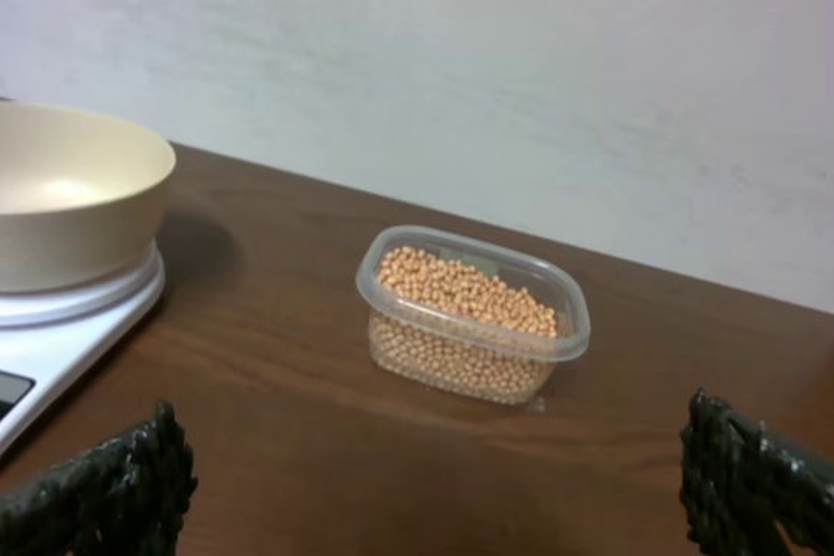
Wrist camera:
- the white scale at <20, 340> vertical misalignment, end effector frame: down 7.8 cm
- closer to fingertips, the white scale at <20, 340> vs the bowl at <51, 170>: white scale
